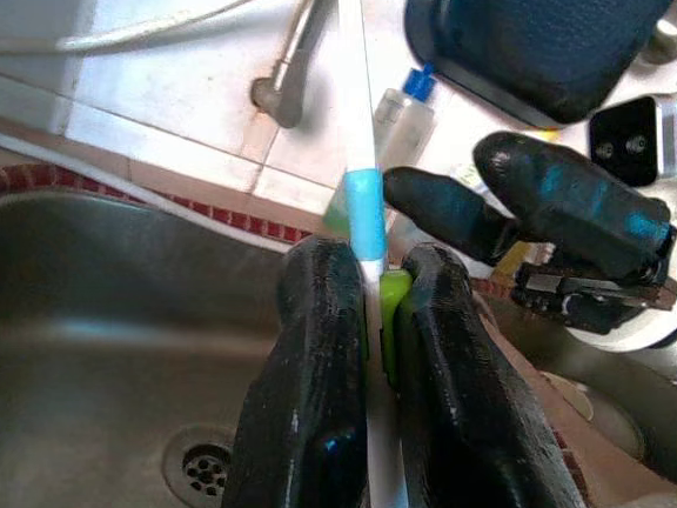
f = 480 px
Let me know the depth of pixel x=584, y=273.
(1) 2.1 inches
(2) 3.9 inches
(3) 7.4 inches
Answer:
3
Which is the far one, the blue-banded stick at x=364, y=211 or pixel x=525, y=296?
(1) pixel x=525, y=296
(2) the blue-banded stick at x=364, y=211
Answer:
1
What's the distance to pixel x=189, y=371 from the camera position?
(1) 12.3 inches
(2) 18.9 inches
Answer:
2
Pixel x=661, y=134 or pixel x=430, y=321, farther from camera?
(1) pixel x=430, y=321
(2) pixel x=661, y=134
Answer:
2
